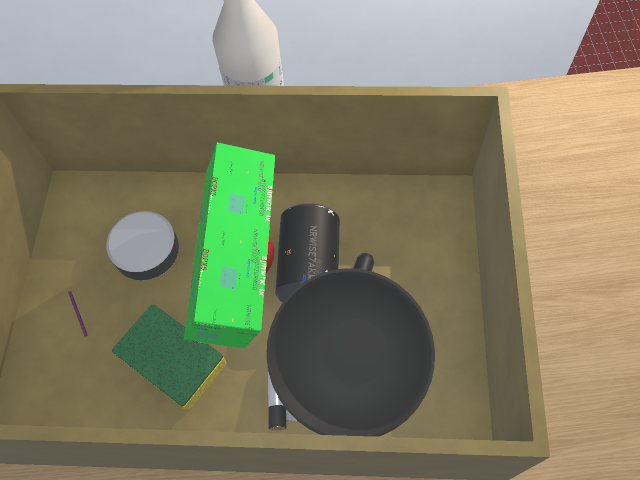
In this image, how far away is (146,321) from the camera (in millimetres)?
776

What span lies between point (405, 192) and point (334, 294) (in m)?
0.243

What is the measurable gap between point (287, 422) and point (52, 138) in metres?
0.465

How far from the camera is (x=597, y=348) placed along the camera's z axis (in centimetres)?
77.8

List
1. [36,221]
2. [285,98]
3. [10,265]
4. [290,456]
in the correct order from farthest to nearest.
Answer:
[36,221] → [10,265] → [285,98] → [290,456]

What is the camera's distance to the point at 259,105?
0.768 metres

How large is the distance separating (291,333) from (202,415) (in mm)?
161

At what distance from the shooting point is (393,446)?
572 mm

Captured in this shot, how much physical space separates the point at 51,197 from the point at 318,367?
0.454 m

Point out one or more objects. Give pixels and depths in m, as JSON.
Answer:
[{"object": "can", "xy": [142, 245], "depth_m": 0.817}, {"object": "box", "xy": [231, 248], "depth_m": 0.682}]

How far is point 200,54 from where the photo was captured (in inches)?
50.37

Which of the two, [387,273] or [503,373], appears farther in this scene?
[387,273]

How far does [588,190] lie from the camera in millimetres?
874

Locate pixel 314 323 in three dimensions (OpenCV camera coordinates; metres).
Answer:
(-0.006, 0.089, 0.702)

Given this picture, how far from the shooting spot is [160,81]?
4.378 ft

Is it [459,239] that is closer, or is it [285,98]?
[285,98]

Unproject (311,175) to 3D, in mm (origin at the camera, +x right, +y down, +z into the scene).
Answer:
(-12, -88, 896)

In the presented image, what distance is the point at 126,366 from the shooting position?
0.785m
